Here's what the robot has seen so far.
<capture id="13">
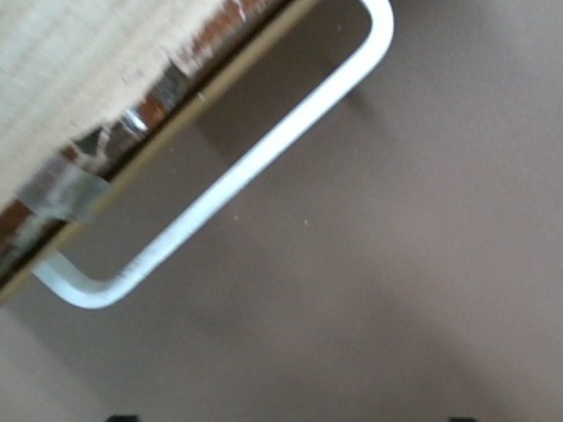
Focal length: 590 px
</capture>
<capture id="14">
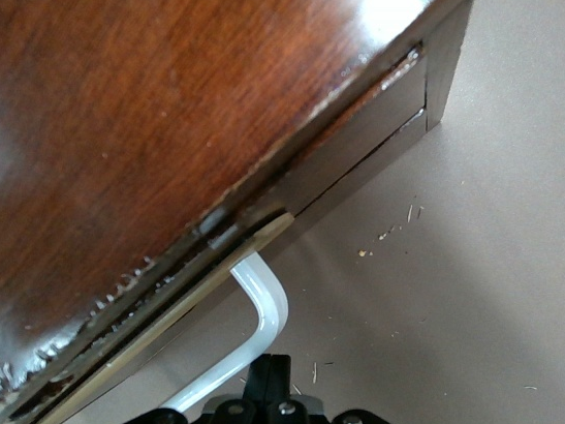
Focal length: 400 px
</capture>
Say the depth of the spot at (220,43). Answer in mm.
78 millimetres
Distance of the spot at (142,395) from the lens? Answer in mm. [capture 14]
368 millimetres
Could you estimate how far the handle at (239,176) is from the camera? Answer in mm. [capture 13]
216 millimetres
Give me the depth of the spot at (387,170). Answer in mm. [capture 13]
350 millimetres
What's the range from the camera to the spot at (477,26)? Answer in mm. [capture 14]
247 millimetres
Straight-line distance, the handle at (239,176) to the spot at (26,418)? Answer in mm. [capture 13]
310 millimetres
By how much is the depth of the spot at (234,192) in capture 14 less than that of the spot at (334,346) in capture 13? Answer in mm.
297 millimetres
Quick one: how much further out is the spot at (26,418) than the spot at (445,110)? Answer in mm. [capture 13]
89 millimetres
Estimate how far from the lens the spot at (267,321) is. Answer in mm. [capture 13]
381 millimetres
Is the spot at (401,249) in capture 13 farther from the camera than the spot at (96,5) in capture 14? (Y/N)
Y
